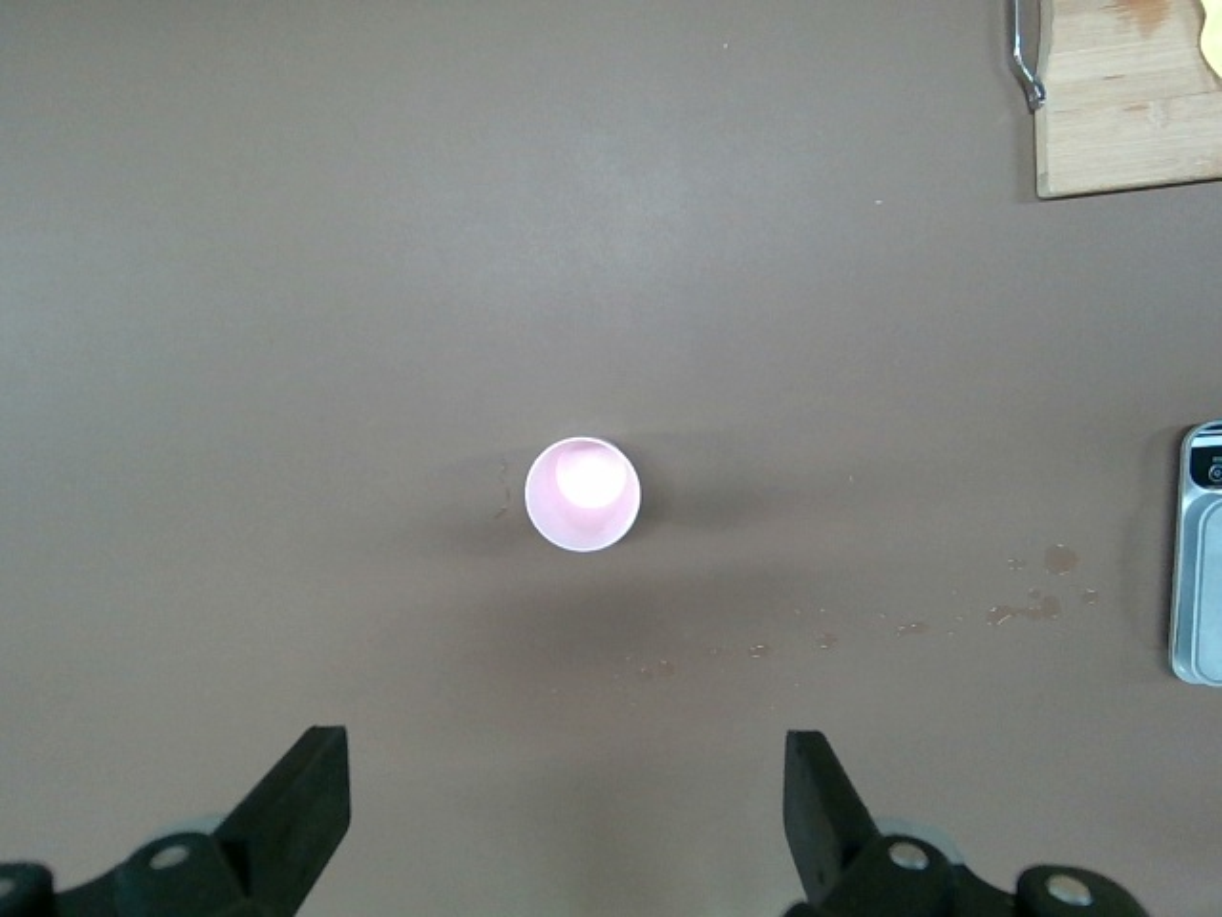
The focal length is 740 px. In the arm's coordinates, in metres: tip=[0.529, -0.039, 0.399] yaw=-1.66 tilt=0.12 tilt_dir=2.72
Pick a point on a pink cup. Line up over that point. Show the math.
Pink cup: at (583, 486)
Going straight down, the gripper lands at: (624, 442)
Error right in the picture ≈ -0.030 m
Error up in the picture ≈ -0.032 m
Picture right, in the arm's axes = (cos(yaw), sin(yaw)) = (cos(-1.66), sin(-1.66)) = (-0.089, -0.996)
Picture up, in the arm's axes = (-sin(yaw), cos(yaw)) = (0.996, -0.089)
Move = error right × picture right + error up × picture up = -0.030 × (-0.089, -0.996) + (-0.032) × (0.996, -0.089) = (-0.029, 0.033) m
New position = tip + move = (0.529, -0.039) + (-0.029, 0.033) = (0.500, -0.006) m
Length of the move = √((-0.029)² + 0.033²) = 0.044 m
Lined up to begin with (within 0.02 m)? 0.044 ≥ 0.02, so no
